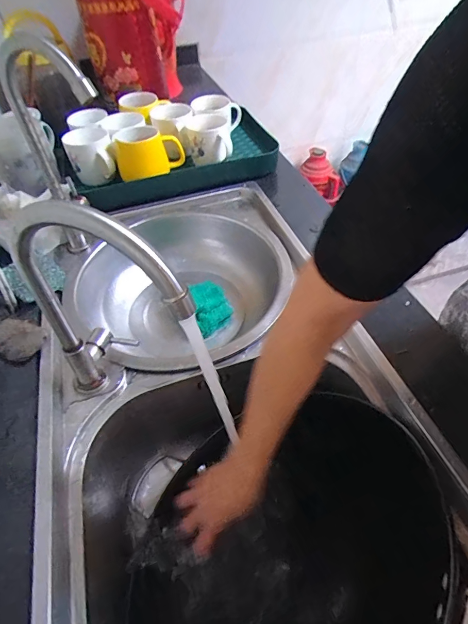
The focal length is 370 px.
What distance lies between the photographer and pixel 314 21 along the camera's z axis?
1336mm

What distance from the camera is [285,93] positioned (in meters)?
1.449

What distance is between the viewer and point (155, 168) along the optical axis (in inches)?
27.81

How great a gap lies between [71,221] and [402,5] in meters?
1.740

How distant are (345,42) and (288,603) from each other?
172.8 cm

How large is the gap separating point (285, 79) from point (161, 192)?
3.411ft

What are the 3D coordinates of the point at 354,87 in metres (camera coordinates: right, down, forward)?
(0.500, -0.926, 1.546)

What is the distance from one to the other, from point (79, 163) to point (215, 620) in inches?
27.67

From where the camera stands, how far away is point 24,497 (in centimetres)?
35.9

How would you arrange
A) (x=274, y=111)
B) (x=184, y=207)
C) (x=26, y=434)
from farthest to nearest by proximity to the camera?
(x=274, y=111)
(x=184, y=207)
(x=26, y=434)

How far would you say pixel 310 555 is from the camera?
0.448 metres

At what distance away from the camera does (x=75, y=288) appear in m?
0.572

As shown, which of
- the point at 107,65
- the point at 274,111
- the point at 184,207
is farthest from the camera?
the point at 274,111

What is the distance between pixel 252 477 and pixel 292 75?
58.56 inches

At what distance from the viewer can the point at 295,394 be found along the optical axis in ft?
1.245

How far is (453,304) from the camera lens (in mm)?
498

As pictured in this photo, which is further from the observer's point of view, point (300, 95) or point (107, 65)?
point (300, 95)

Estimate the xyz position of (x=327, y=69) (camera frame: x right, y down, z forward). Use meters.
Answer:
(0.368, -0.953, 1.473)

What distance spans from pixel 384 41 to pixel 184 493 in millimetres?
1746

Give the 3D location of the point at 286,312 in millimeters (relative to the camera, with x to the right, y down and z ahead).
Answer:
(51, 0, 363)

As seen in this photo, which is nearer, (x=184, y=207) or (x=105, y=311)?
(x=105, y=311)

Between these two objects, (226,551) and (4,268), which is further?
(4,268)

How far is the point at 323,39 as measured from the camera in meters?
1.390
